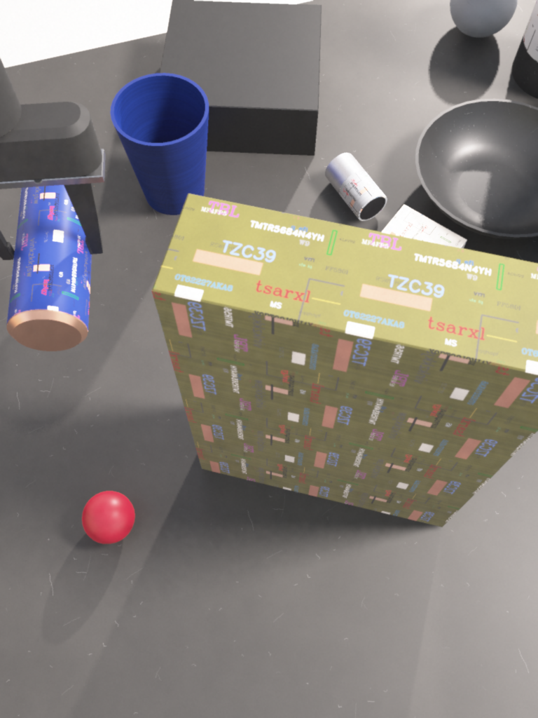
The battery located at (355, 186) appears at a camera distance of 0.670 m.
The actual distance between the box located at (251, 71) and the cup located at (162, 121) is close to 0.105 m.
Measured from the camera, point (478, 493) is 0.570 m away.
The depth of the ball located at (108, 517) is 0.522 m.
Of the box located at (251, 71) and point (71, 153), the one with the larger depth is the box located at (251, 71).
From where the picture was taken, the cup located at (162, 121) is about 0.666 m away.
